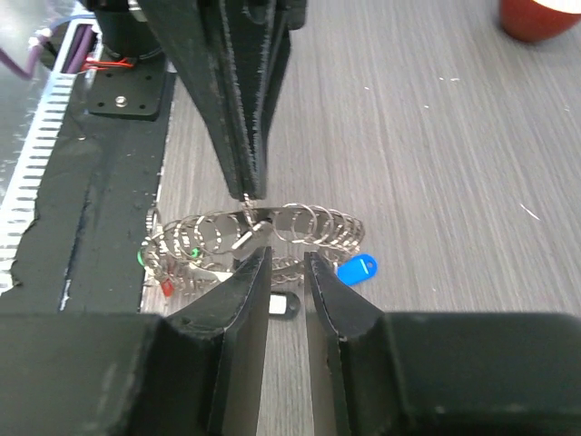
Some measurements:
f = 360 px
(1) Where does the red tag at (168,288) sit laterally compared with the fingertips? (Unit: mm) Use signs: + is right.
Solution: -95
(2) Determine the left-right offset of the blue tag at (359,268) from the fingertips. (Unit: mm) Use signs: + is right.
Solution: 60
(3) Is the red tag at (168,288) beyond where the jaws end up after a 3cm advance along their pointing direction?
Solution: yes
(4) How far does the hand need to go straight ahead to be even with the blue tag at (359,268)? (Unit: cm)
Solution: 7.9
